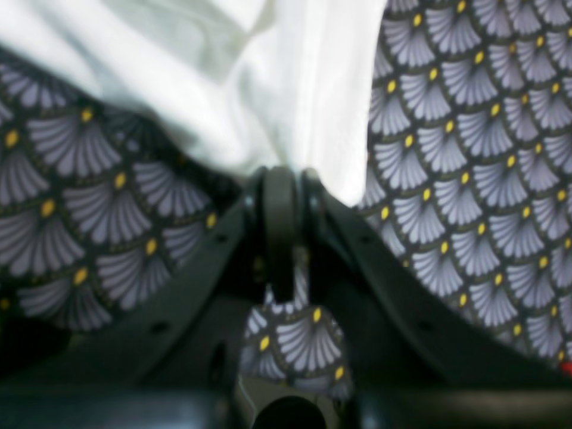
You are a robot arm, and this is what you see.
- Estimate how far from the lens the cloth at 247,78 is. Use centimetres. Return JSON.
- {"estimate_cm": 12.5}
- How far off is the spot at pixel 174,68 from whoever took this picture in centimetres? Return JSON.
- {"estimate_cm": 12.2}
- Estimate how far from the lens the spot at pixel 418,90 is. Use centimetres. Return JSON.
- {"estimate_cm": 16.8}
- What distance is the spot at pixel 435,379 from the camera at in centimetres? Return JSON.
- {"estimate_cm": 4.8}
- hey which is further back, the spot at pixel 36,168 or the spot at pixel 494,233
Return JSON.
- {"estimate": "spot at pixel 494,233"}
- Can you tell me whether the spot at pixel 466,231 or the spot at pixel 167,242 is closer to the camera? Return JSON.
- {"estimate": "spot at pixel 167,242"}
